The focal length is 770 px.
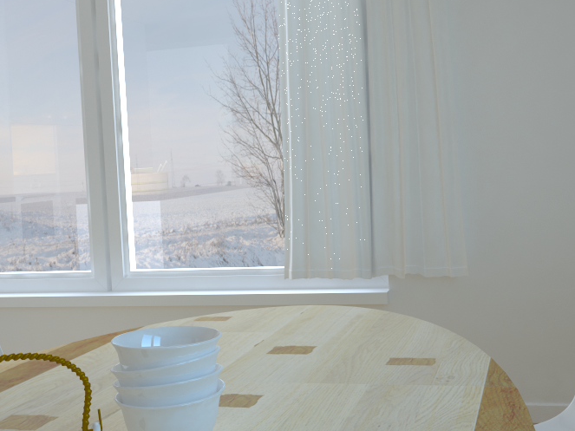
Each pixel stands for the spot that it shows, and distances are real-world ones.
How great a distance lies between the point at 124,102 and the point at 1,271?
42.4 inches

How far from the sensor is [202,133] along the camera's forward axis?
3575mm

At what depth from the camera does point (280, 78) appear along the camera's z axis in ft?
10.9

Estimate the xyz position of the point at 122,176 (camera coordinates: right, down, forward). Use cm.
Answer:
(-78, -19, 371)

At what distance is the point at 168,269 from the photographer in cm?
369

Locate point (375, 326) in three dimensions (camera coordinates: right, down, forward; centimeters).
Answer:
(20, 26, 178)

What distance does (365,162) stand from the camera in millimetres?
3136

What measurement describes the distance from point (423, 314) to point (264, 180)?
93 centimetres

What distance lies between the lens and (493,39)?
303 centimetres

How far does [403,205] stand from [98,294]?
1530mm

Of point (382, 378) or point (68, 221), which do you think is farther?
point (68, 221)

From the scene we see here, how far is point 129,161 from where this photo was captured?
3706 millimetres

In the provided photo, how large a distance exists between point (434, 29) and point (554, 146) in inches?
26.4

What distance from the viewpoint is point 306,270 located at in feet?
10.8

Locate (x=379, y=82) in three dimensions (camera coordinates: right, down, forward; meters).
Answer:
(0.38, -0.55, 3.12)

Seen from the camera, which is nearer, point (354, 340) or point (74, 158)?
point (354, 340)

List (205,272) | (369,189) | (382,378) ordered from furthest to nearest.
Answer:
(205,272) → (369,189) → (382,378)

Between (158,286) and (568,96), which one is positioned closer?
(568,96)

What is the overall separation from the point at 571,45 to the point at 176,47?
177 cm

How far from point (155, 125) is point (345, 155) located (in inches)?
39.6

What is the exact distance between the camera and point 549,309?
10.0ft

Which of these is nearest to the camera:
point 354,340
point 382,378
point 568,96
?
point 382,378

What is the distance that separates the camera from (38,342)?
12.6 feet
